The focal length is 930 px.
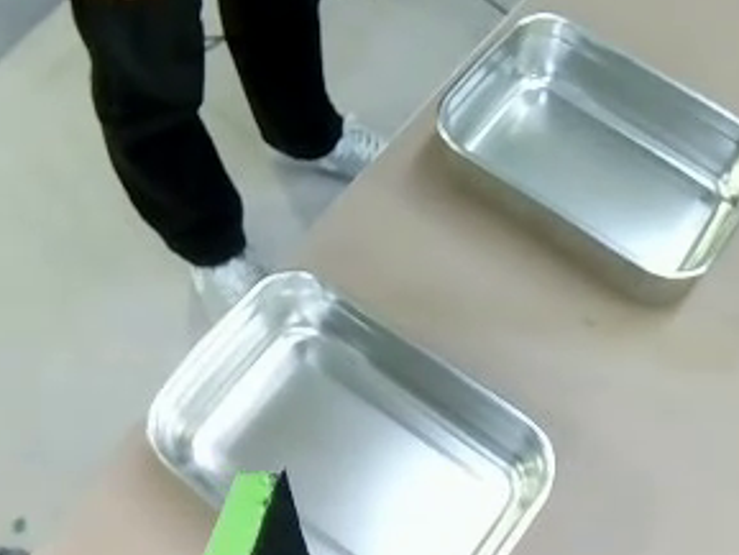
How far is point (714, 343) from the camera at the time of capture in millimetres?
525

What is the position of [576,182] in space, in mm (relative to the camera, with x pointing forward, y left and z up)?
(576, -131, 60)

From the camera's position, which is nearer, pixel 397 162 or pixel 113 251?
pixel 397 162

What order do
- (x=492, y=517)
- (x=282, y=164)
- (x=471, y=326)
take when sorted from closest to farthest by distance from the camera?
1. (x=492, y=517)
2. (x=471, y=326)
3. (x=282, y=164)

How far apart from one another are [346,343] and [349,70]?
1.296 metres

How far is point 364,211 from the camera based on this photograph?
568 mm

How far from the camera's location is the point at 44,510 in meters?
1.409

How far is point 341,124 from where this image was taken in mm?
1551

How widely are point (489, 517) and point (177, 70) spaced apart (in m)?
0.755

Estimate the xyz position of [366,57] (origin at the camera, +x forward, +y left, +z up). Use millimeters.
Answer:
(1745, 10, 420)

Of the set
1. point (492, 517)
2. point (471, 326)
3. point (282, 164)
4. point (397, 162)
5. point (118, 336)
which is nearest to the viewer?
point (492, 517)

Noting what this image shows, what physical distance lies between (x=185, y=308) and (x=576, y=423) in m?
1.124

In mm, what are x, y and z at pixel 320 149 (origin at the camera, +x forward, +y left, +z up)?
(1559, 84, 215)

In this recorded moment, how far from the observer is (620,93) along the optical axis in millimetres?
574

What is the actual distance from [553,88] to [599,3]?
3.80 inches

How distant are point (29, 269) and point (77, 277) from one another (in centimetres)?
9.8

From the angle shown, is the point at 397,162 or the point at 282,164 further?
the point at 282,164

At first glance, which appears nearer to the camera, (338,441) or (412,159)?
(338,441)

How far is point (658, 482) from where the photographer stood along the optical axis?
1.609 feet

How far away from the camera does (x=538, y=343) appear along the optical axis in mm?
529

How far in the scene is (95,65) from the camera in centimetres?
107.2

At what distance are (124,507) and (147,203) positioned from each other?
35.56 inches

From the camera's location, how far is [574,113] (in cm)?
59.8
